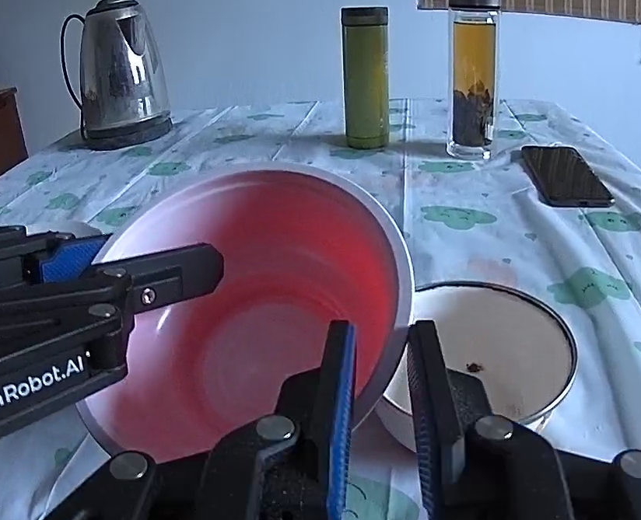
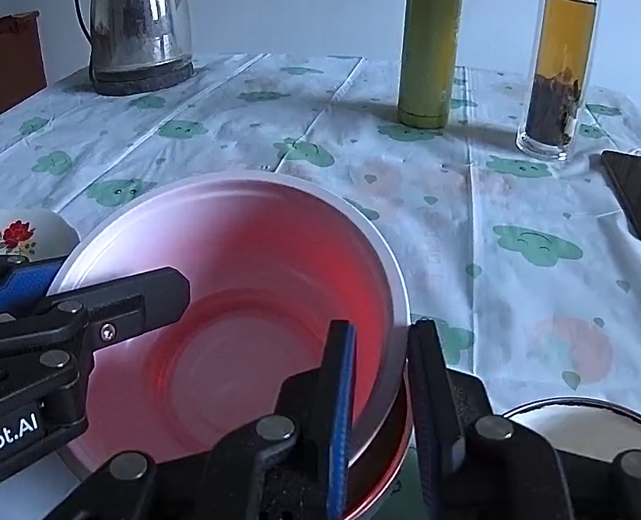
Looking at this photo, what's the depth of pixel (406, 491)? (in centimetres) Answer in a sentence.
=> It's 18.9 centimeters away.
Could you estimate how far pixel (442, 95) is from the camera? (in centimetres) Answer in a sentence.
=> It's about 48.0 centimeters away.
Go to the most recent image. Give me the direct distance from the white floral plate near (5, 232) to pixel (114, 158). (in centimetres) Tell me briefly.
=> roughly 17.8 centimeters
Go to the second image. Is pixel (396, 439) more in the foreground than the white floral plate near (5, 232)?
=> yes
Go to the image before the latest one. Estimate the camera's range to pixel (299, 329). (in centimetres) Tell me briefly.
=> Approximately 17.8 centimeters.
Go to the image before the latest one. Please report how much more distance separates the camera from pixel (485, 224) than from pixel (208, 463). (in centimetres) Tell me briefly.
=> By about 34.1 centimeters.
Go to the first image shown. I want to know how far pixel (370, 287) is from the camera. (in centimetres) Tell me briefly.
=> Somewhere near 15.5 centimeters.
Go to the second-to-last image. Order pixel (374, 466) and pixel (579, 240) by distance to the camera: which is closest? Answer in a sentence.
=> That's pixel (374, 466).
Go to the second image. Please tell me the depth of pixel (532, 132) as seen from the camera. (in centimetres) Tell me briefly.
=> 44.8 centimeters, roughly.
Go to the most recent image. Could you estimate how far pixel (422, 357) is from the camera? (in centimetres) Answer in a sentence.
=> I'd estimate 10.6 centimeters.
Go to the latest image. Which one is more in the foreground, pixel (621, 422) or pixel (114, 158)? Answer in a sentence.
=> Pixel (621, 422) is nearer.
